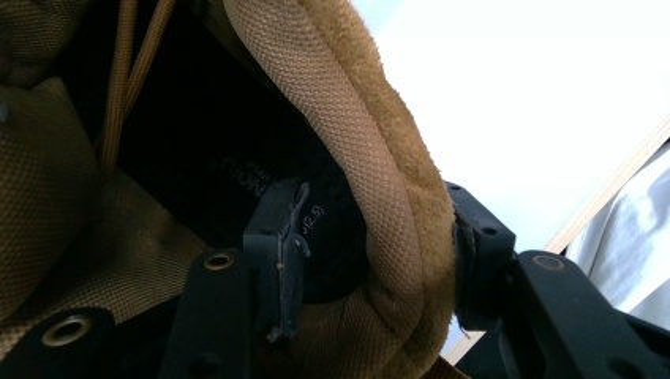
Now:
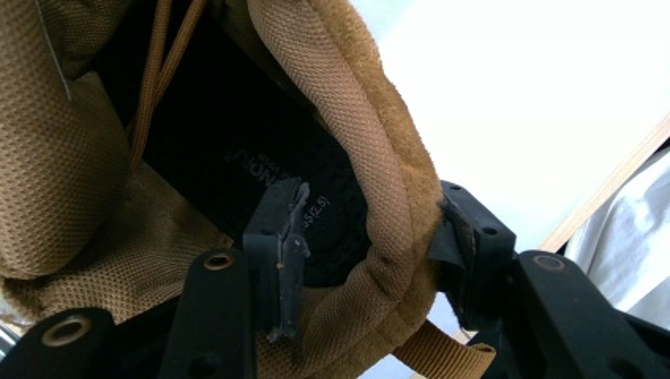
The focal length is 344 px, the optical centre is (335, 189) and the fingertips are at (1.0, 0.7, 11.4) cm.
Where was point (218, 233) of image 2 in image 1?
[205, 248]
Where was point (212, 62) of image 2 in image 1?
[193, 62]
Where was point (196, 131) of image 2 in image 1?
[178, 139]
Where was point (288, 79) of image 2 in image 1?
[274, 85]
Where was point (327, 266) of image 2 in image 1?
[324, 279]
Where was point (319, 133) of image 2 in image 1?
[312, 138]
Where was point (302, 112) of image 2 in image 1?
[294, 117]
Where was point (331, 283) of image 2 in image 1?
[328, 298]
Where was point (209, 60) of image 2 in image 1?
[190, 61]
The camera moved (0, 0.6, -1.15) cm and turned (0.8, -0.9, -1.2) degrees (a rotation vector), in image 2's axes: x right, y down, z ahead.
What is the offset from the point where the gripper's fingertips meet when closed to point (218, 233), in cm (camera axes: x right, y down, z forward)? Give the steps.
Match in image 1: (205, 248)
Lens distortion: small
With the camera's turn undone = (205, 248) rotated by (-0.8, 0.9, 1.2) degrees = (210, 250)
Disparity in y = 250 - 233 = 17 px
Pixels from centre = 250 - 189 = 61 px
Depth = (focal length * move down - pixels from centre * move ahead) / disparity = (344 * 0.6 - 61 * (-1.15)) / 17 = (206.4 - (-70.15)) / 17 = 276.55 / 17 = 16.3 cm
Right of the camera = (x - centre x) * depth / focal length = (218 - 335) * 16.3 / 344 = -5.5 cm
Down from the camera = (y - centre y) * depth / focal length = (233 - 189) * 16.3 / 344 = 2.1 cm
Offset = (right, down, depth) - fingertips = (-5.5, 2.1, 16.3) - (1.0, 0.7, 11.4) = (-6.5, 1.4, 4.9) cm
Between the fingers? no
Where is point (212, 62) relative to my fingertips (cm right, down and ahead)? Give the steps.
Match in image 1: (193, 62)
Lens distortion: small
With the camera's turn undone = (193, 62) rotated by (-0.8, 0.9, 1.2) degrees = (203, 65)
Disparity in x = 203 - 212 = -9 px, too small to triangulate
Depth by eye ≈ 16.4 cm
Right of the camera = (x - centre x) * depth / focal length = (212 - 335) * 16.4 / 344 = -5.9 cm
Down from the camera = (y - centre y) * depth / focal length = (62 - 189) * 16.4 / 344 = -6.1 cm
Offset = (right, down, depth) - fingertips = (-5.9, -6.1, 16.4) - (1.0, 0.7, 11.4) = (-6.9, -6.8, 5.0) cm
Between the fingers? no
